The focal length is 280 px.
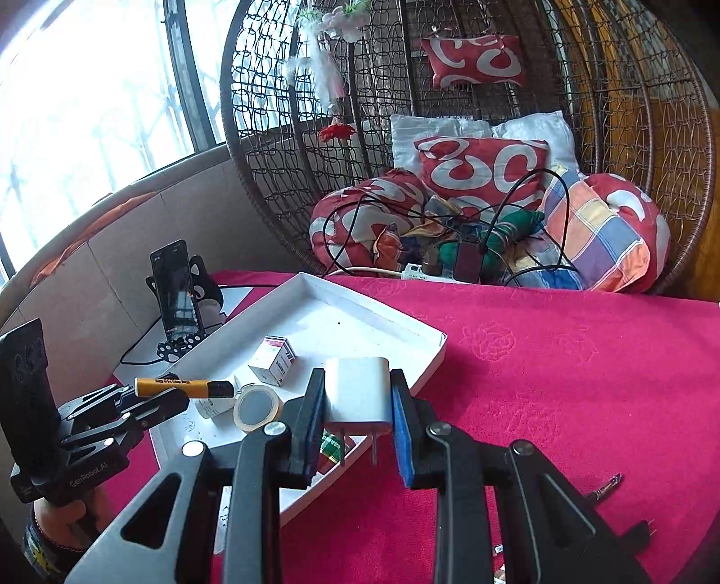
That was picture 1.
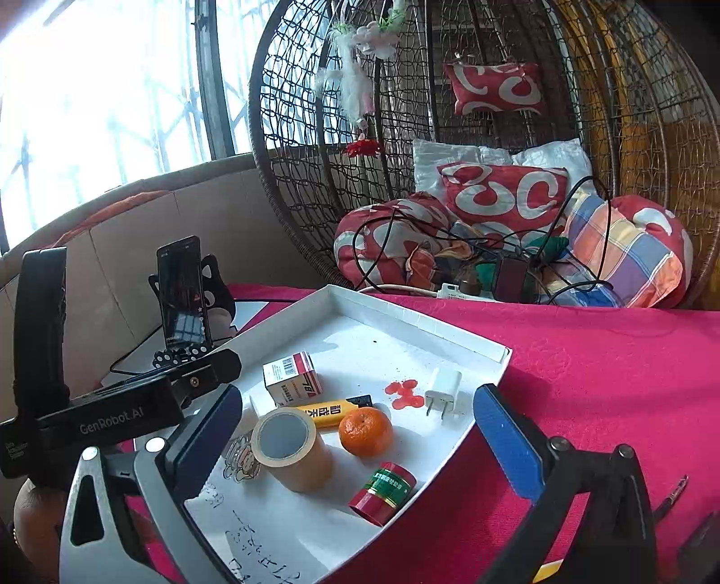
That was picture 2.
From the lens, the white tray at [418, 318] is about 28.4 cm away.
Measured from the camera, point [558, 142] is 56.4 cm away.
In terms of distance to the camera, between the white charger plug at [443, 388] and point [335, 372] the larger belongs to point [335, 372].
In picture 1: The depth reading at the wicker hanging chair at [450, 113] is 71.9 cm.
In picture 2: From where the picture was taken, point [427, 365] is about 26.8 cm away.
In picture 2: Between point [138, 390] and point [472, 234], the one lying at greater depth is point [472, 234].
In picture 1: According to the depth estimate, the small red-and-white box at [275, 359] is 29.5 cm from the camera.
